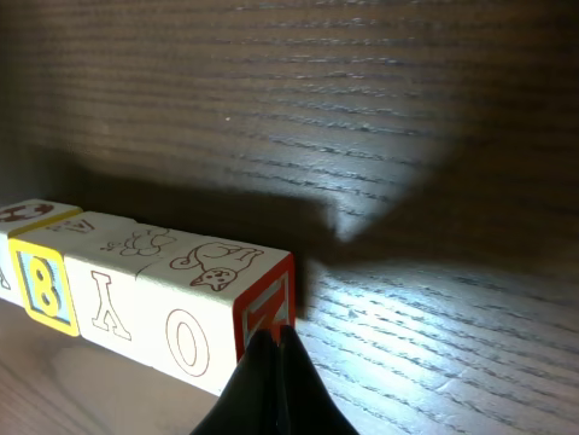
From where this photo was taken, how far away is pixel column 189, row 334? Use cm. around 9.4 centimeters
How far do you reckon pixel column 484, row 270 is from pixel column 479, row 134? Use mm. around 31 millimeters
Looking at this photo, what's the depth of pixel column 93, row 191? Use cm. around 14.1 centimeters
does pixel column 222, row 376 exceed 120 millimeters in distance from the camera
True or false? false
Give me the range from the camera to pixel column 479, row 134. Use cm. around 8.4 centimeters
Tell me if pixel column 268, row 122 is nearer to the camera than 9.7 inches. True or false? true
